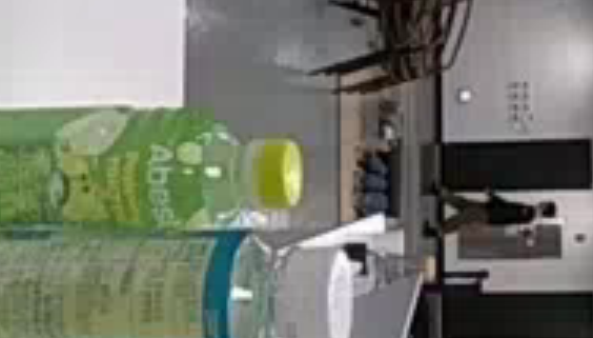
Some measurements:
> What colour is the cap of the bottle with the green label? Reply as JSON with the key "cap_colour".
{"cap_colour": "yellow"}
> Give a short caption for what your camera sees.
Two bottles in a room, seen sideways
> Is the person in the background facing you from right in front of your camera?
No, the person is far off in the background.
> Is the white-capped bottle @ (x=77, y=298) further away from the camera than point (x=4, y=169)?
no
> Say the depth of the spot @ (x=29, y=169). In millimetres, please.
299 millimeters
